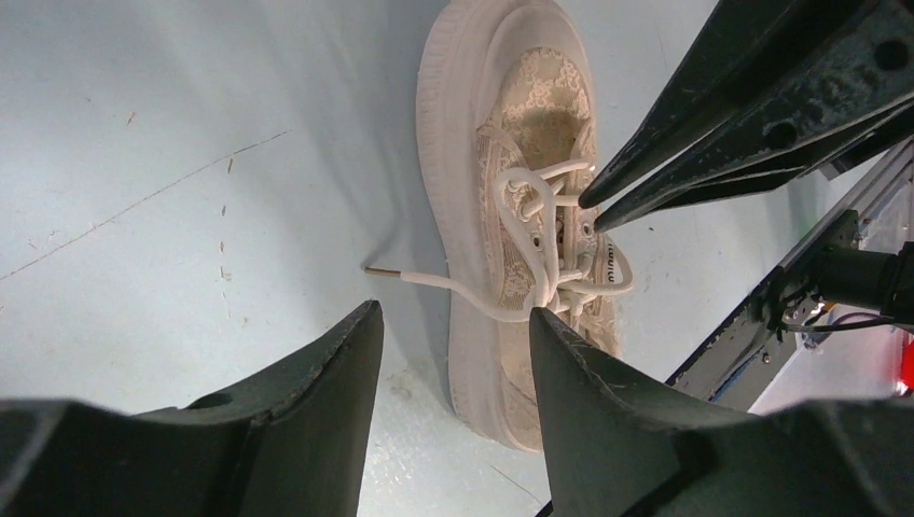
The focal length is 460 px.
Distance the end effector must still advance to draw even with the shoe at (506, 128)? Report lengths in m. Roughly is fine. About 0.12 m
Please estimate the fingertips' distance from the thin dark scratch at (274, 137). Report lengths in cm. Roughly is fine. About 12 cm
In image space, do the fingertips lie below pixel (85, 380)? No
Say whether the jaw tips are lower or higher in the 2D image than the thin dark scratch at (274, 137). Lower
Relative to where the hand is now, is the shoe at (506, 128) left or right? Right
